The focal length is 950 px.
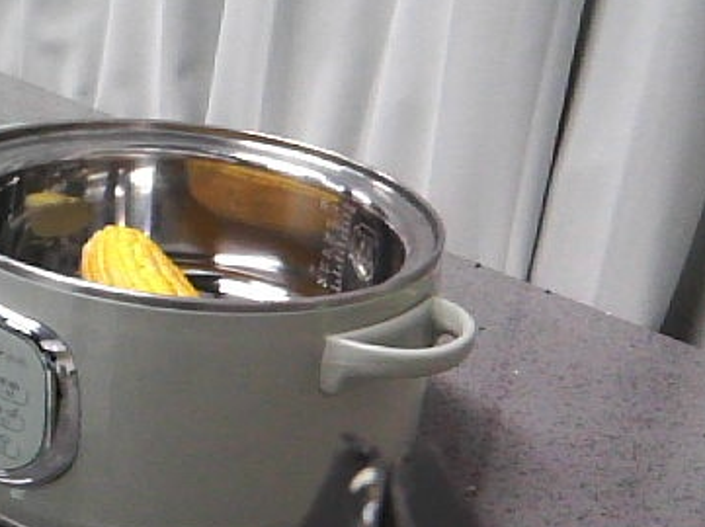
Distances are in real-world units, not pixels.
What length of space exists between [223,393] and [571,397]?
316 mm

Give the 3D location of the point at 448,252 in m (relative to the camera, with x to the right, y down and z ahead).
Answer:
(0.083, -0.009, 0.819)

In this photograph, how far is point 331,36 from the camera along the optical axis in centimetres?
86.7

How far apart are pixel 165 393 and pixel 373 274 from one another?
165mm

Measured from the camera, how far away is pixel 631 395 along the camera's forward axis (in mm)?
630

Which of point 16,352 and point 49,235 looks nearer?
point 16,352

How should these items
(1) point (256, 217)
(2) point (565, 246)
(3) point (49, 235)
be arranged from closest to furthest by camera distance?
(3) point (49, 235), (1) point (256, 217), (2) point (565, 246)

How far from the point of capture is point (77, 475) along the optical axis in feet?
1.22

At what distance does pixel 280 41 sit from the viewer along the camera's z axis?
0.89m

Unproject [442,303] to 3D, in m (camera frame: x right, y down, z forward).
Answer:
(0.040, 0.018, 0.422)

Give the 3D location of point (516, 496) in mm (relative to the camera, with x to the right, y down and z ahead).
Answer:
(87, 124, 506)

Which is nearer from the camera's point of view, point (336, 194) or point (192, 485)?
point (192, 485)

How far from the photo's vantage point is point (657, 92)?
695 millimetres

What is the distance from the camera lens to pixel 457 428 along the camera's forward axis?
55.9cm

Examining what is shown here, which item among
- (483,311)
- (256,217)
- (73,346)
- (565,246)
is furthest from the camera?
(565,246)

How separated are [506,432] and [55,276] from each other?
0.30 metres

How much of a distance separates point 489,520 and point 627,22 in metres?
0.40

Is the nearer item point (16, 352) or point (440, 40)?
point (16, 352)

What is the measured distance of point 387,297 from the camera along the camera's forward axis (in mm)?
392

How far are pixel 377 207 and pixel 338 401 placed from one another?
147mm

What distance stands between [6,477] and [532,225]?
0.51 meters

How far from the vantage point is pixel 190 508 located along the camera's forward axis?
1.244 ft

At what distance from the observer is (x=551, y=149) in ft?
2.51
